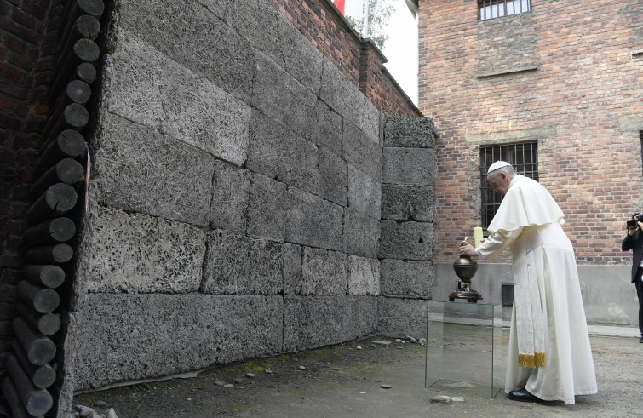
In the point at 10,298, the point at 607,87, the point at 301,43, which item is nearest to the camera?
the point at 10,298

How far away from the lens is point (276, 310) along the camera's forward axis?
416 centimetres

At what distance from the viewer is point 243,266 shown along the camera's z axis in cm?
377

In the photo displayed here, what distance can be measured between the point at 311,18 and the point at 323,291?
2.97 meters

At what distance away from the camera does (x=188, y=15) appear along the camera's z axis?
132 inches

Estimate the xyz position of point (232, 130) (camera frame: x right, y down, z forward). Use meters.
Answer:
(-0.70, -0.62, 3.74)

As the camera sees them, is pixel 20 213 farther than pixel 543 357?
No

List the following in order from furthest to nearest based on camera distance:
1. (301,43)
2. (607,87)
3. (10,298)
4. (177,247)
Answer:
(607,87) > (301,43) > (177,247) > (10,298)

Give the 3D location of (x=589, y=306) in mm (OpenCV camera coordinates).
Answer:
(5376, 1963, 9453)

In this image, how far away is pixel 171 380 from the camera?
3125mm

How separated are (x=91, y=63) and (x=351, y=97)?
4.07 m

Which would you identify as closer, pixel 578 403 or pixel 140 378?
pixel 140 378

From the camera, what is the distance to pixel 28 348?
6.25 feet

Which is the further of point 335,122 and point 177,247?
point 335,122

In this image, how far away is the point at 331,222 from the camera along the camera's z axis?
5164mm

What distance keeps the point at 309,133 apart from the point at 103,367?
2.95 meters

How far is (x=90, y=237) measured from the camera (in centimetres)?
204

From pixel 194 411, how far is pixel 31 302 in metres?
1.18

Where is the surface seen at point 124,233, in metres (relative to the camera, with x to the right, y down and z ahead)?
(-1.18, 0.15, 2.83)

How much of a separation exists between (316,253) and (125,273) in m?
2.31

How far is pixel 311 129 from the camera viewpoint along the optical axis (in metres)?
4.88

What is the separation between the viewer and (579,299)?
371 centimetres

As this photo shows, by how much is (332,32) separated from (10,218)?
4140 mm
